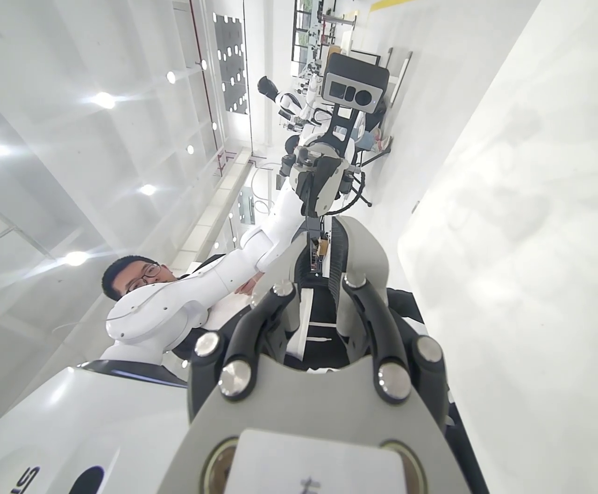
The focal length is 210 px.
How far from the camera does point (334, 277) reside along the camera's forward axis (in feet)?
0.345

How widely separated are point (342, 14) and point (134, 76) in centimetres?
443.3

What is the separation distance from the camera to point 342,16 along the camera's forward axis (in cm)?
462.8

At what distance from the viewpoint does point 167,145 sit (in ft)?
14.838

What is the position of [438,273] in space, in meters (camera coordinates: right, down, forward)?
(0.229, 0.081, 0.391)

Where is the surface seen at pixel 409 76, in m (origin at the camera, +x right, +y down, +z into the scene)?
(0.882, -1.469, 1.973)

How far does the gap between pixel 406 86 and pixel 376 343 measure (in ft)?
8.423

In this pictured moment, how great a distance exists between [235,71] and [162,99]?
2.234 m

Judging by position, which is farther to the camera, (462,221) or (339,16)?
(339,16)

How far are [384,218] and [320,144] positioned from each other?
81.29 inches

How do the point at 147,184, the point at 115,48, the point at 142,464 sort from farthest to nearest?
the point at 147,184 → the point at 115,48 → the point at 142,464

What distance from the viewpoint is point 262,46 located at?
5220mm

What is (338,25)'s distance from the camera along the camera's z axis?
178.08 inches

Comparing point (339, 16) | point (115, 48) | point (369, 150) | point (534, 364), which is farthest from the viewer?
point (339, 16)

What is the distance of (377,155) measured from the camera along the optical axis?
2.320 m

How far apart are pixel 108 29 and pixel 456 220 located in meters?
5.514

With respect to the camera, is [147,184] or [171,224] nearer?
[147,184]

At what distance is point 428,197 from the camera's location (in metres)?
0.452

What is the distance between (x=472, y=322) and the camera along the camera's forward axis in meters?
0.312

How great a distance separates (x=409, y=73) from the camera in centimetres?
201.6

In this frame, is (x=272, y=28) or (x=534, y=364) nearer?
(x=534, y=364)

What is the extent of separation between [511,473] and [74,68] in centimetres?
526.5

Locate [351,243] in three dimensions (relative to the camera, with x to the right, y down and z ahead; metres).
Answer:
(0.017, 0.006, 0.102)
